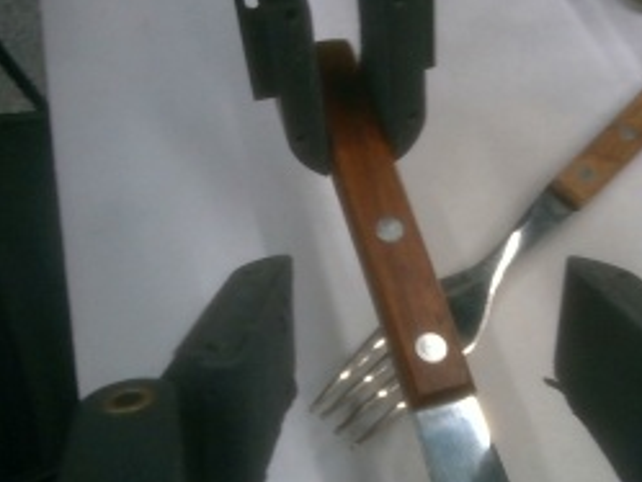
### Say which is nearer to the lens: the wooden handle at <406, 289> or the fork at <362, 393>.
The wooden handle, it seems.

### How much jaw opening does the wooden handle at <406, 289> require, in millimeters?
Maybe 14 mm.

